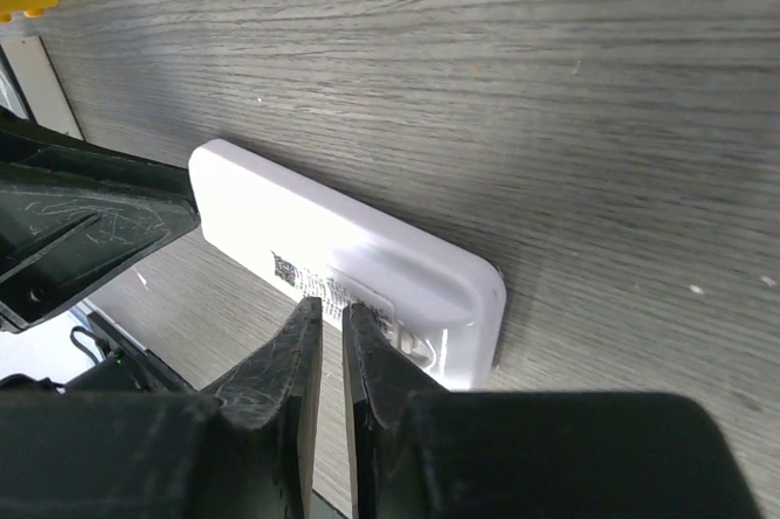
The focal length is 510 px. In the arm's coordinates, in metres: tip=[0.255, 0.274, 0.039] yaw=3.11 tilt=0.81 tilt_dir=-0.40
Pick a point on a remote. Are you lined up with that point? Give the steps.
Remote: at (335, 233)
Where the gripper would land if it went straight down: (393, 267)
Error right in the picture ~ -0.009 m
Error up in the picture ~ 0.019 m
Picture right, in the arm's axes = (cos(yaw), sin(yaw)) = (cos(3.11), sin(3.11)) = (-1.000, 0.032)
Picture up, in the arm's axes = (-sin(yaw), cos(yaw)) = (-0.032, -1.000)
Move = error right * picture right + error up * picture up = -0.009 * (-1.000, 0.032) + 0.019 * (-0.032, -1.000) = (0.008, -0.019) m
Goal = tip + move = (0.255, 0.274) + (0.008, -0.019) = (0.263, 0.255) m
Length of the move = sqrt(0.008**2 + (-0.019)**2) = 0.021 m
Lined up (within 0.02 m)? 0.021 >= 0.02, so no
